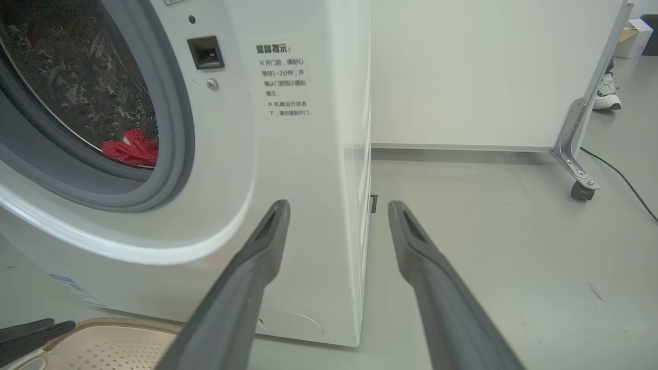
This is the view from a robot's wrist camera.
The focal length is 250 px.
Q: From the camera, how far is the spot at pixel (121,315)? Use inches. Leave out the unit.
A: 18.8
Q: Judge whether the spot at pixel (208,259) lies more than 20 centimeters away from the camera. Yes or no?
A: yes
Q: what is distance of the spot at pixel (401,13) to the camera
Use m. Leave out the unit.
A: 0.579
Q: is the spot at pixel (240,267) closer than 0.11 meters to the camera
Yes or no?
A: yes
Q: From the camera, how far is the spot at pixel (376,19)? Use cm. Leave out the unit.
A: 60.2
